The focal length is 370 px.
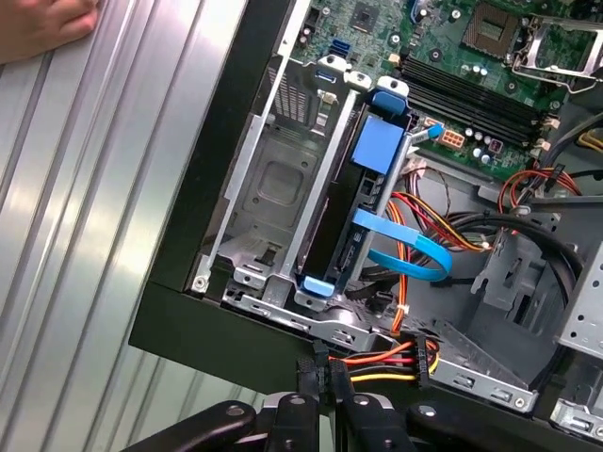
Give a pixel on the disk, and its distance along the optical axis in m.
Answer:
(363, 201), 0.204 m

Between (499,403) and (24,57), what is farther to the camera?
(24,57)

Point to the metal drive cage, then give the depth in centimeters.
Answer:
[274, 201], 35.4 centimeters

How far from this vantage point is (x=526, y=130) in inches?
13.05

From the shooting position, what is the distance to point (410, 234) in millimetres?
191

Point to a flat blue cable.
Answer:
(405,234)

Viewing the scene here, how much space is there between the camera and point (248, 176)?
13.83 inches

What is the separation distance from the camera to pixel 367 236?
210mm

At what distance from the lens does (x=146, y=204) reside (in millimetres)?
358

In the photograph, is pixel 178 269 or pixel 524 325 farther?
pixel 524 325

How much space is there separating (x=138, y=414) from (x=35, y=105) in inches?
12.53

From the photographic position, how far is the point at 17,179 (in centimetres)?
35.4

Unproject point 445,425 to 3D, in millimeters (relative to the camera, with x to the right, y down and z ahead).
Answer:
(38, 52, 99)

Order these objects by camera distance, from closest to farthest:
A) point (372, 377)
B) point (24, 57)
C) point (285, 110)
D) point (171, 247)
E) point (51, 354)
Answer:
point (372, 377)
point (171, 247)
point (285, 110)
point (24, 57)
point (51, 354)

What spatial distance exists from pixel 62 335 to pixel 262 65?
34.2 cm

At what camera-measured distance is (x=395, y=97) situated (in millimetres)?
189

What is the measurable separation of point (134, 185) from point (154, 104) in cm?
7.9

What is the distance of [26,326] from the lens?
36.5 cm

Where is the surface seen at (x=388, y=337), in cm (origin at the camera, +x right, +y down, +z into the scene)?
(4.6, 5.6, 19.6)

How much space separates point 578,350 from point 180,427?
0.768ft
